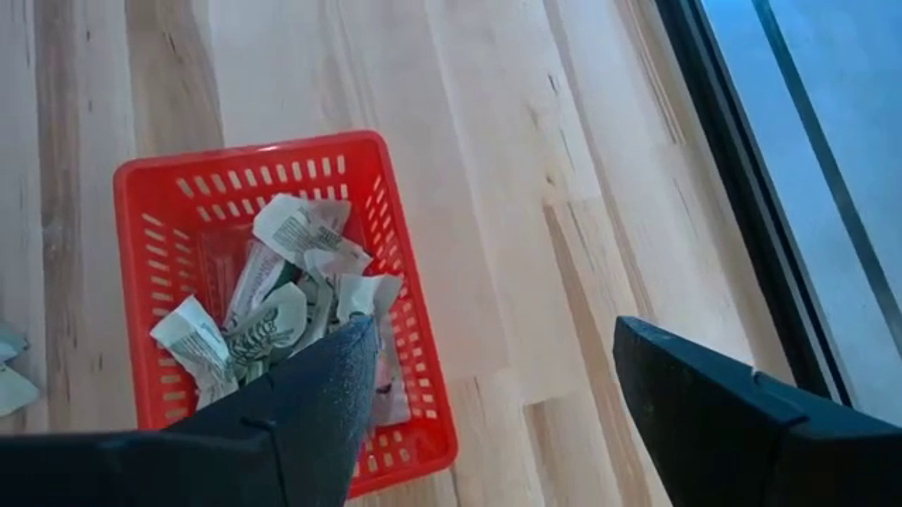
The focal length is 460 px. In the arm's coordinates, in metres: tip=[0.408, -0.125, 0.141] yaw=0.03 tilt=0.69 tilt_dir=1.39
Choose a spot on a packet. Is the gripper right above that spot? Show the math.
Packet: at (186, 333)
Spot straight below the gripper: (446, 363)
Offset right in the image ≈ -0.107 m
Offset up in the image ≈ 0.010 m
Image right, in the arm's axes = (cos(yaw), sin(yaw)) = (cos(0.03), sin(0.03)) = (1.000, 0.030)
Image up, in the arm's axes = (-sin(yaw), cos(yaw)) = (-0.030, 1.000)
Move = offset right × image right + offset up × image up = -0.107 × (1.000, 0.030) + 0.010 × (-0.030, 1.000) = (-0.107, 0.007) m
Target = tip + move = (0.408, -0.125) + (-0.107, 0.007) = (0.301, -0.118) m
Length of the move = √((-0.107)² + 0.007²) = 0.107 m
Lined up (within 0.02 m)? 0.107 ≥ 0.02, so no
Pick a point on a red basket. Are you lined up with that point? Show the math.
Red basket: at (192, 196)
Spot straight below the gripper: (446, 363)
Offset right in the image ≈ -0.120 m
Offset up in the image ≈ 0.076 m
Image right, in the arm's axes = (cos(yaw), sin(yaw)) = (cos(0.03), sin(0.03)) = (1.000, 0.030)
Image up, in the arm's axes = (-sin(yaw), cos(yaw)) = (-0.030, 1.000)
Move = offset right × image right + offset up × image up = -0.120 × (1.000, 0.030) + 0.076 × (-0.030, 1.000) = (-0.122, 0.072) m
Target = tip + move = (0.408, -0.125) + (-0.122, 0.072) = (0.286, -0.053) m
Length of the move = √((-0.122)² + 0.072²) = 0.142 m
Lined up (within 0.02 m)? 0.142 ≥ 0.02, so no
